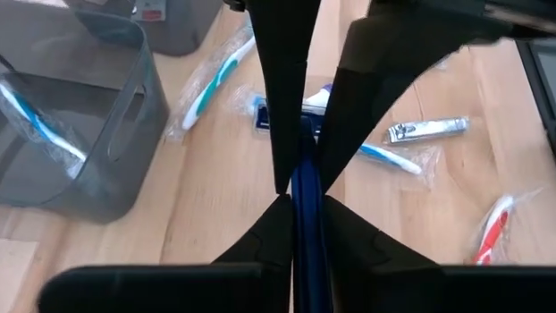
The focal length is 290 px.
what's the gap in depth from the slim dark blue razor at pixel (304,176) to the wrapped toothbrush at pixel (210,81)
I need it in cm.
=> Taking the slim dark blue razor at pixel (304,176) as the reference, the wrapped toothbrush at pixel (210,81) is farther away by 17.2 cm.
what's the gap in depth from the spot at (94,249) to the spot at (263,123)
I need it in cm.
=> Taking the spot at (94,249) as the reference, the spot at (263,123) is farther away by 5.1 cm.
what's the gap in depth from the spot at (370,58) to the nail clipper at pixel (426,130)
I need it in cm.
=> Taking the spot at (370,58) as the reference, the nail clipper at pixel (426,130) is farther away by 16.5 cm.
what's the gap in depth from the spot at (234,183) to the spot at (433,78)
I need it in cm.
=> Taking the spot at (234,183) as the reference, the spot at (433,78) is farther away by 5.6 cm.
